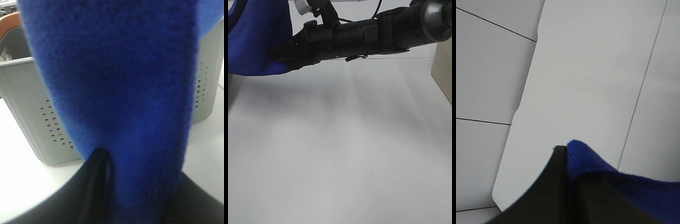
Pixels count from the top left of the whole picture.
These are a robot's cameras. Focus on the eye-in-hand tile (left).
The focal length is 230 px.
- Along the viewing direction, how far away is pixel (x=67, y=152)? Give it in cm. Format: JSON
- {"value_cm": 36.6}
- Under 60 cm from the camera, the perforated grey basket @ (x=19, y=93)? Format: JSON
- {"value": true}
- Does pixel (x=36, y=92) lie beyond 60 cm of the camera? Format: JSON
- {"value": false}
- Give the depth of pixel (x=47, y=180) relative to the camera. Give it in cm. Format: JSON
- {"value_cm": 36.3}
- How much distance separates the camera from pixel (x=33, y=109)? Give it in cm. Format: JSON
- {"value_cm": 30.8}
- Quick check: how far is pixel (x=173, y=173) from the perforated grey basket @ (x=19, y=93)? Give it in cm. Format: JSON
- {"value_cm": 24.9}
